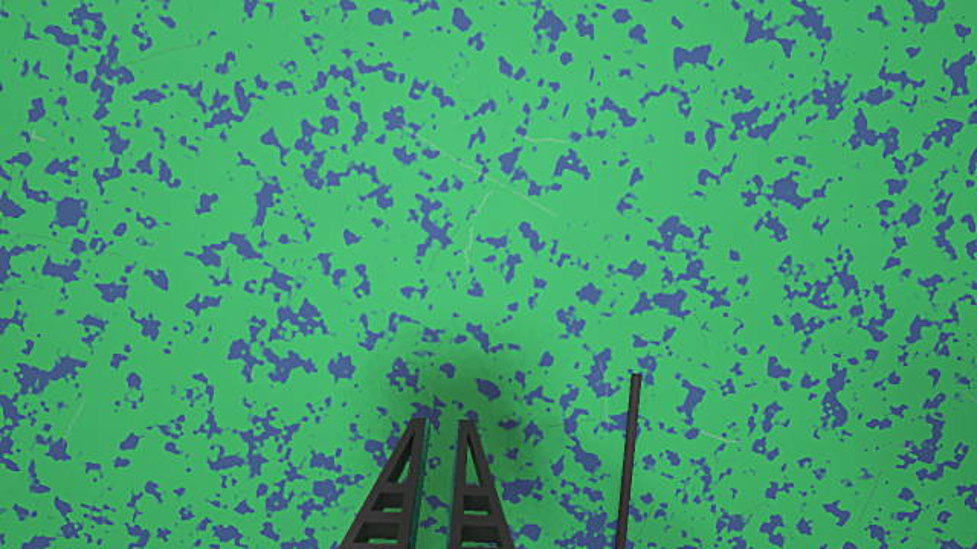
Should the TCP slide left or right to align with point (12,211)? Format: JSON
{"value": "left"}
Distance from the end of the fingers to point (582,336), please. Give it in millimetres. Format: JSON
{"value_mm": 52}
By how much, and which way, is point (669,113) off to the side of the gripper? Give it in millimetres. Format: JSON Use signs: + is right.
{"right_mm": 61}
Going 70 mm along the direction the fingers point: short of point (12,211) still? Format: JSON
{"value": false}
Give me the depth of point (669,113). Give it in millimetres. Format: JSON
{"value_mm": 140}
